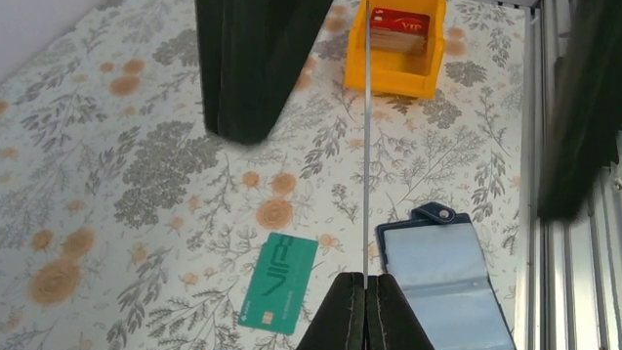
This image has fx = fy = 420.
**How wide is the teal-green card, for grasping purposes? No need to be exact. Tell me briefly.**
roughly 5 cm

**How long is the teal-green card physically? No need to be exact. Answer in a sentence.**
My estimate is 9 cm.

**Checking: how far is the card holder near (431, 252) from the orange bin near (393, 79)? No need to be exact. Tell me briefly.**
Somewhere around 23 cm.

**the teal-green card vs the orange bin, which is further away
Answer in a sentence.**
My answer is the orange bin.

